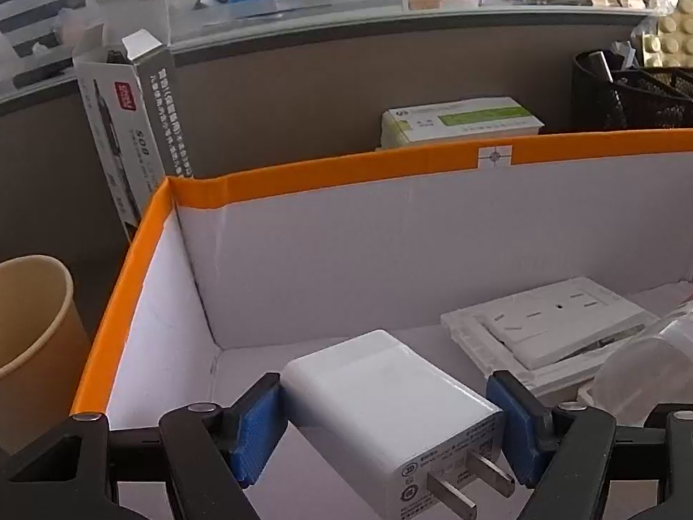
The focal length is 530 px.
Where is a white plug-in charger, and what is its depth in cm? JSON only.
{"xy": [395, 426], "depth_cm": 11.5}
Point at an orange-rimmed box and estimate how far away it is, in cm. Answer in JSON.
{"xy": [245, 272], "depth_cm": 23.6}
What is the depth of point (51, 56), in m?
0.27
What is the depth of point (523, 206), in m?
0.24
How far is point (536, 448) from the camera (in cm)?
9.7
